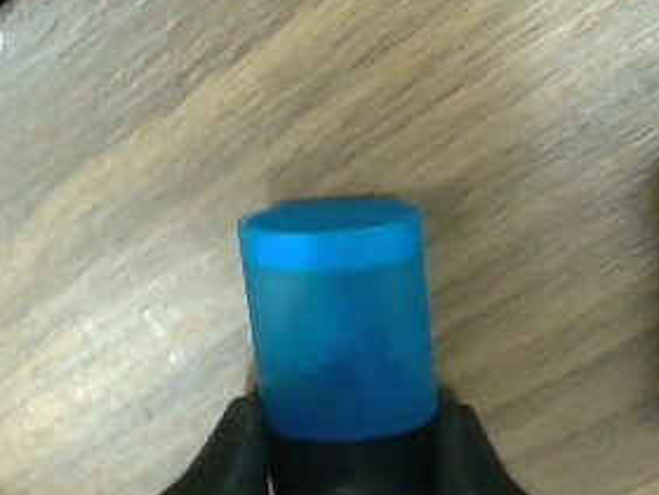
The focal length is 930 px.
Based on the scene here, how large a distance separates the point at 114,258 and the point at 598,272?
7.5cm

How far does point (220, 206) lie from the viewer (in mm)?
141

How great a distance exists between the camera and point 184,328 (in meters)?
0.149

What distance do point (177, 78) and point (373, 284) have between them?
0.042m

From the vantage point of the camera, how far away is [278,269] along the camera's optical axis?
0.404ft

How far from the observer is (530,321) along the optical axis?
142 millimetres

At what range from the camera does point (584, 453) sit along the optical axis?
5.88 inches

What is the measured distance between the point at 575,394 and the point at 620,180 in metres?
0.036

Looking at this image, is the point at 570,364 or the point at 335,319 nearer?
the point at 335,319

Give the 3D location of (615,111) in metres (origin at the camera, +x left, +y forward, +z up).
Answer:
(-0.041, 0.130, 0.019)

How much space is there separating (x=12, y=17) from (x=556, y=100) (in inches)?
3.05

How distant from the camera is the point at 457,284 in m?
0.142

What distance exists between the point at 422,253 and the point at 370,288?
0.038 ft

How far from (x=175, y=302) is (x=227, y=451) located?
35 mm

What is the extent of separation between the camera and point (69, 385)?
15.4cm

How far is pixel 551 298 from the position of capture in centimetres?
14.1

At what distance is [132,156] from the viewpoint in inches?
5.51

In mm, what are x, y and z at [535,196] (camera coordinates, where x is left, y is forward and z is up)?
(-31, 136, 7)

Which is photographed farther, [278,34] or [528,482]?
[528,482]

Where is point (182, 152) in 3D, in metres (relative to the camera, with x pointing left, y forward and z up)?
(0.021, 0.139, 0.014)

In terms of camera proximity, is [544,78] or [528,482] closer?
[544,78]
